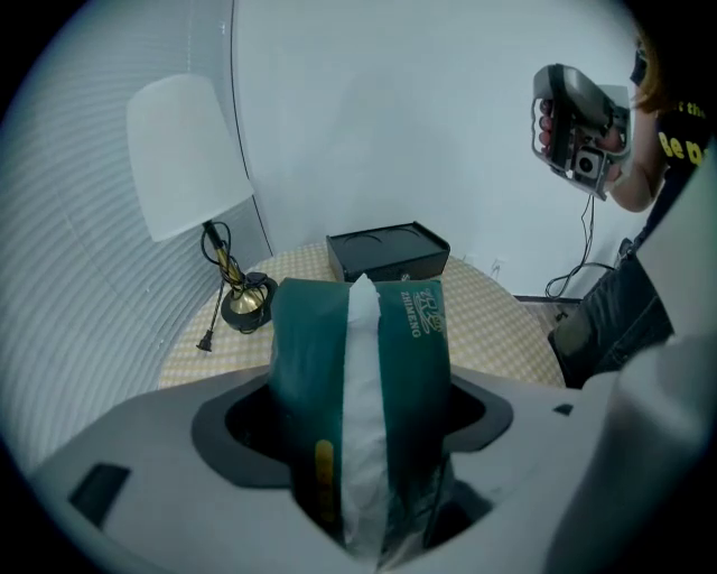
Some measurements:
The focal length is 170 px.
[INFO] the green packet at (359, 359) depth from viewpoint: 2.9 inches
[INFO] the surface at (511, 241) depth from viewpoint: 38.8 inches
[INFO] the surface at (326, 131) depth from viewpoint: 18.9 inches
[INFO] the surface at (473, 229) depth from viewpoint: 34.2 inches
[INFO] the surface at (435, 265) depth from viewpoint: 14.6 inches
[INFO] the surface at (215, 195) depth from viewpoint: 5.6 inches
